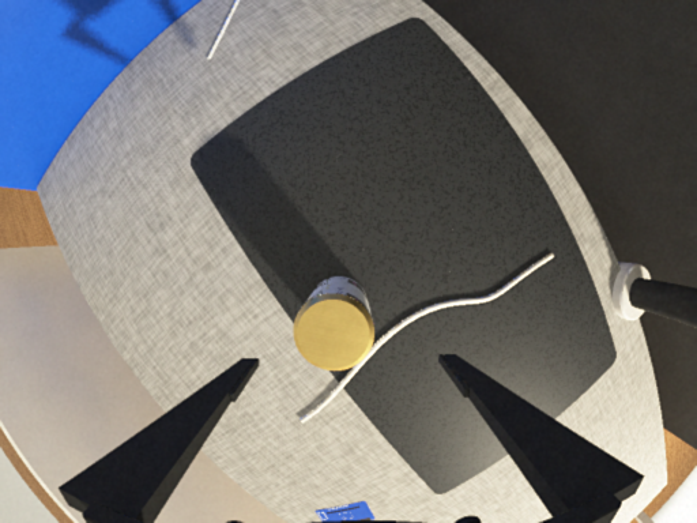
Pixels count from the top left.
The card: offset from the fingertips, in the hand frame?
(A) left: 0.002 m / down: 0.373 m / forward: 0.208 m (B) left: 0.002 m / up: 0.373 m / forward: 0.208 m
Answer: A
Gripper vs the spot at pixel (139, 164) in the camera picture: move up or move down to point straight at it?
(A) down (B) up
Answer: B
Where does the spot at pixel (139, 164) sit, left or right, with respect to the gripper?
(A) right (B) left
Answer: B
